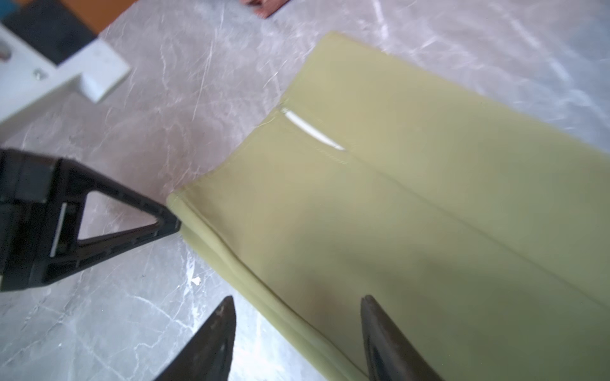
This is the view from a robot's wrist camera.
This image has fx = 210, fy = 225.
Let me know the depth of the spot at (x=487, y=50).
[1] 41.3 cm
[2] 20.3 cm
2
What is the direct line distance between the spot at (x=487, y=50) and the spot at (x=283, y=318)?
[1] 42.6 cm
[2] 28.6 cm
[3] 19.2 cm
2
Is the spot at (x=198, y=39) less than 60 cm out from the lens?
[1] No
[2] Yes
2
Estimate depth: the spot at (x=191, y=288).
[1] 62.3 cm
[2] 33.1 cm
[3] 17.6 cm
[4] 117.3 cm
3
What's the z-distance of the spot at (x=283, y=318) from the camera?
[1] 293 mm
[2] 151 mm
2
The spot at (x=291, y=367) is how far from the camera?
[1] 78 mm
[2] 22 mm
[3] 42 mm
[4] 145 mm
4
